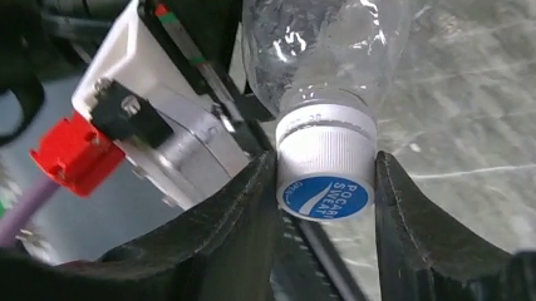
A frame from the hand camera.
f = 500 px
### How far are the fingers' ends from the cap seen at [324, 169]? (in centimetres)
2.0 cm

